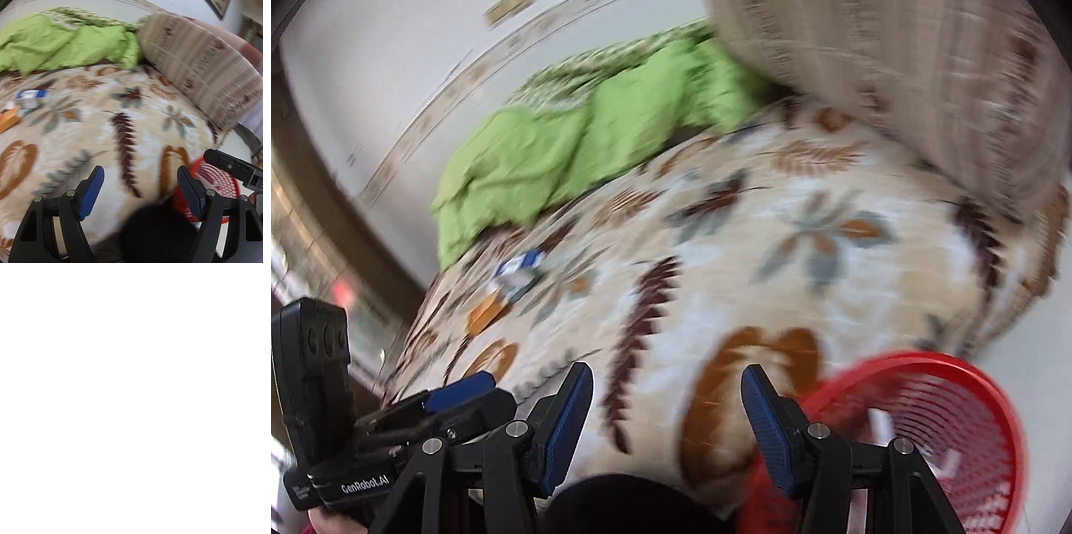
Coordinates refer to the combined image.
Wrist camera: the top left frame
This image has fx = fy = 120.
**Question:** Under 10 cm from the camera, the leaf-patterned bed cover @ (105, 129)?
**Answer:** no

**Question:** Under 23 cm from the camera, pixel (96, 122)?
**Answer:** no

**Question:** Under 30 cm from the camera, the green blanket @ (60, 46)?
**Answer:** no

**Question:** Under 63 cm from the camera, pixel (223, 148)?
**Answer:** no

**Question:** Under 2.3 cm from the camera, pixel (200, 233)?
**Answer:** no

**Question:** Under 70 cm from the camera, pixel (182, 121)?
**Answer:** yes

